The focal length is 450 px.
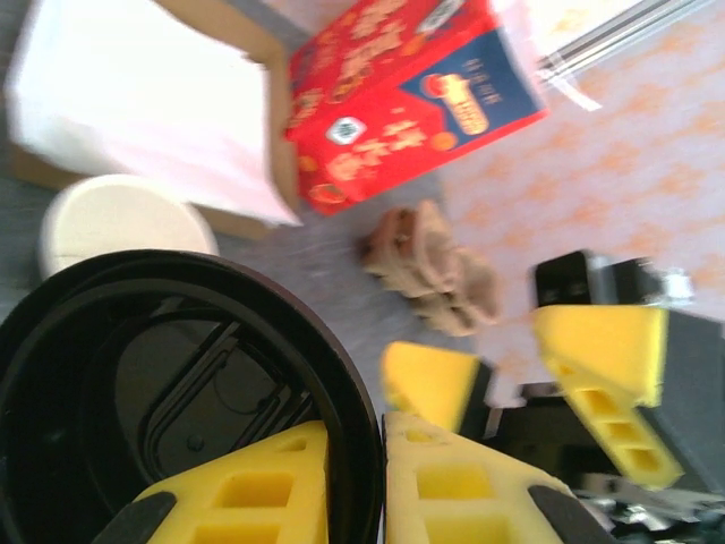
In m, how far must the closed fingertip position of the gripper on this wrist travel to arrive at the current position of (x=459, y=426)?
0.162

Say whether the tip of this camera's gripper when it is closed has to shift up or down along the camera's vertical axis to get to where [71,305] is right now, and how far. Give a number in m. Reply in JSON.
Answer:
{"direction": "up", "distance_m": 0.028}

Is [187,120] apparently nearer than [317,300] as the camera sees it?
Yes

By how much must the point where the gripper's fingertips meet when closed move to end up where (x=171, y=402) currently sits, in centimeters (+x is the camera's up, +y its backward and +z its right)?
(0.3, -1.3, -4.6)

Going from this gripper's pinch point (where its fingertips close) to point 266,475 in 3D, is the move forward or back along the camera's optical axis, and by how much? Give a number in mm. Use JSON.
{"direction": "back", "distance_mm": 22}

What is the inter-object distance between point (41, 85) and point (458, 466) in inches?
12.74

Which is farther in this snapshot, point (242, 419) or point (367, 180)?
point (367, 180)

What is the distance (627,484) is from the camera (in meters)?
0.182

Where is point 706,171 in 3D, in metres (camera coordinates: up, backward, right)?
(0.144, -0.625, 0.495)

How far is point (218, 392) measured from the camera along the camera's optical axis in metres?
0.105

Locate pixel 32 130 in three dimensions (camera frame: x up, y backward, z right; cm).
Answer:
(7.9, -24.6, -18.1)

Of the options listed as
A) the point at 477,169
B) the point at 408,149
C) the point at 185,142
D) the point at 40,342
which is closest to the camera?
the point at 40,342

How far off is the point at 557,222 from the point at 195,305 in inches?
29.81

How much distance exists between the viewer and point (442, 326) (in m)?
0.615

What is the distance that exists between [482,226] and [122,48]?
25.77 inches

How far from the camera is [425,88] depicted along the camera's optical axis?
1.267ft

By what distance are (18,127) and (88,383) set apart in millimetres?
210

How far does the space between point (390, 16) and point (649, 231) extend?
497 mm

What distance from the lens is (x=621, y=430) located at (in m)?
0.142

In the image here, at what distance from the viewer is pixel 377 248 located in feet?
1.799

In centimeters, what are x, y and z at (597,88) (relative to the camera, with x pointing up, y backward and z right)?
(30.7, -73.5, 40.1)

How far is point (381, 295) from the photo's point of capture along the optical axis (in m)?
0.587

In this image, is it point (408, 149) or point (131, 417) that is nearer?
point (131, 417)

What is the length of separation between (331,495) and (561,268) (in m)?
0.203

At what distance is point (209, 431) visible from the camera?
10.5 centimetres

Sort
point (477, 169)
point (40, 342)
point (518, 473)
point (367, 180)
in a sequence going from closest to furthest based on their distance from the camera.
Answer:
point (518, 473) < point (40, 342) < point (367, 180) < point (477, 169)

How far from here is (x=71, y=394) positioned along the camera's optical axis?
104mm
